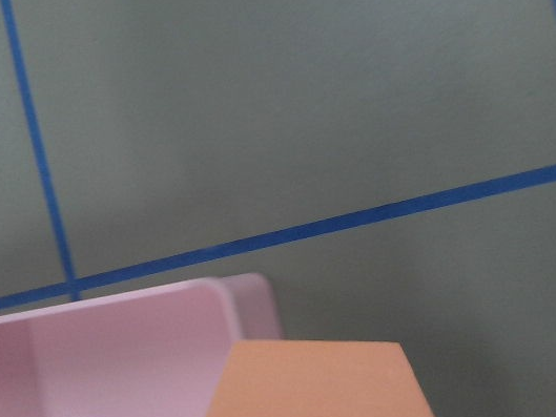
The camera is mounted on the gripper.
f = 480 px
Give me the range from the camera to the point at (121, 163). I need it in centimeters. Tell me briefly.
Somewhere near 38.4cm.
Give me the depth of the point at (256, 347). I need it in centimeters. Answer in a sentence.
I'd estimate 13.4cm.
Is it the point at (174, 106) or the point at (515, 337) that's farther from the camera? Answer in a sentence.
The point at (174, 106) is the farther one.
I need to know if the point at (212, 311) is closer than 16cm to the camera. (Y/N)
N.
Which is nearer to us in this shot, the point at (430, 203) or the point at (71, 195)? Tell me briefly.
The point at (430, 203), I think.
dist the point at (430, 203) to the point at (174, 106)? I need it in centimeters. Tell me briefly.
About 20.1cm apart.
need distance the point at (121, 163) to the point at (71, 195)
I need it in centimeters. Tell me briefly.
Looks like 5.3cm.
